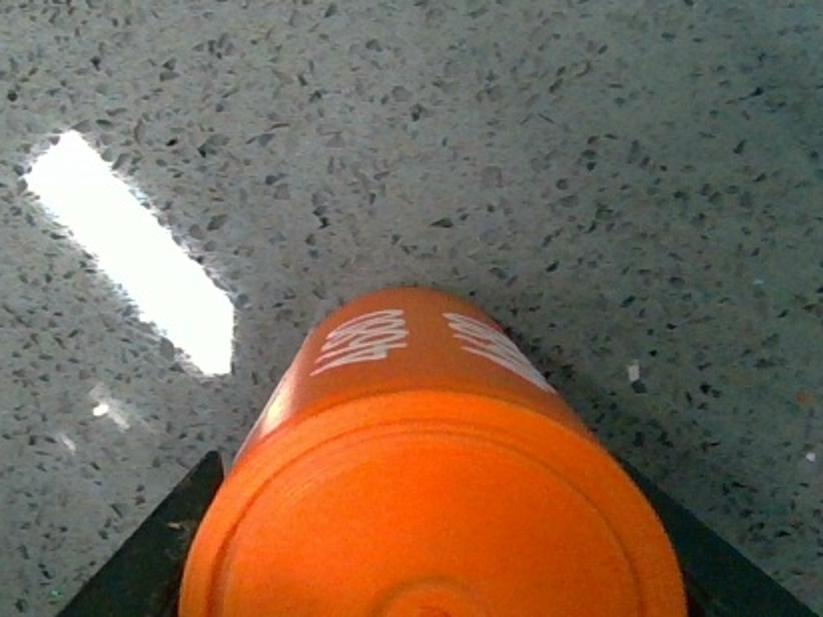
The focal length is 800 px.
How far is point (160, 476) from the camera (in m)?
0.15
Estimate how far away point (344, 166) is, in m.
0.14
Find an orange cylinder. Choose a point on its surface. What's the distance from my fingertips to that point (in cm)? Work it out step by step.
Where the fingertips would meet: pixel (389, 473), depth ≈ 10.0 cm
Orange cylinder: pixel (430, 576), depth ≈ 6.9 cm
Forward = object depth - fingertip depth = 6.9 - 10.0 = -3.1 cm
Right of the fingertips ≈ 0.1 cm
Down from the fingertips ≈ 0.2 cm
Distance = √(forward² + right² + down²) = √((-3.1)² + 0.1² + 0.2²) = 3.1 cm
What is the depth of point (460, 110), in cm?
14.0
